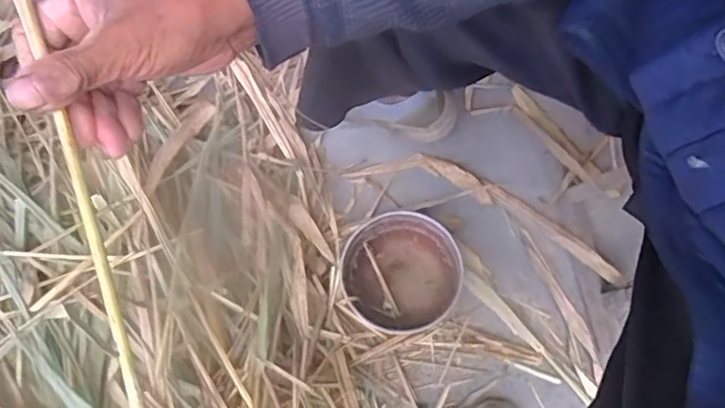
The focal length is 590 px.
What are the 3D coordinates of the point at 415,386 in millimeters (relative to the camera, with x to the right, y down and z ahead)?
(73, 252, 808)

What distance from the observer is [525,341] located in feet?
2.672

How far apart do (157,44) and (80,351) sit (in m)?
0.504

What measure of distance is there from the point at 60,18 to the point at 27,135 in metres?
0.607

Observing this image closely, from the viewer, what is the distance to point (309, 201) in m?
0.870

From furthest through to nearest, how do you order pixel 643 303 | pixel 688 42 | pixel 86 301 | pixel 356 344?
pixel 356 344 > pixel 86 301 > pixel 643 303 > pixel 688 42

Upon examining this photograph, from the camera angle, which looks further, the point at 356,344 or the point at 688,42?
the point at 356,344

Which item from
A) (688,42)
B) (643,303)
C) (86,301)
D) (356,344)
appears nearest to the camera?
(688,42)

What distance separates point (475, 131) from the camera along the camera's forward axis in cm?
91.9

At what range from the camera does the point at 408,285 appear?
82.4 centimetres

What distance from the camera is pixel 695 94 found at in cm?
27.4

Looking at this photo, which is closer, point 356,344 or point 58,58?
point 58,58

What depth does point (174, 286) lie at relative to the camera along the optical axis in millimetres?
713

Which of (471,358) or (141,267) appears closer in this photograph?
(141,267)

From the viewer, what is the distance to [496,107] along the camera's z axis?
91.5 centimetres

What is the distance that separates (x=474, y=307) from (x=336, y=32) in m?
0.559

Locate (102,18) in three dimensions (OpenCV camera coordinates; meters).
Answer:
(-0.136, -0.097, 0.307)

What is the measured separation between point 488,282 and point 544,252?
0.301ft

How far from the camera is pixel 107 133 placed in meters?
0.331

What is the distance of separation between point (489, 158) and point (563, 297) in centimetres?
23.0

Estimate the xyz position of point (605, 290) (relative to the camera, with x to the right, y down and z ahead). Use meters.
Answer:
(0.332, 0.118, 0.800)

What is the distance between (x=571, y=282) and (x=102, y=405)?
0.621m

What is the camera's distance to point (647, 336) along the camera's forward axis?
41.3cm
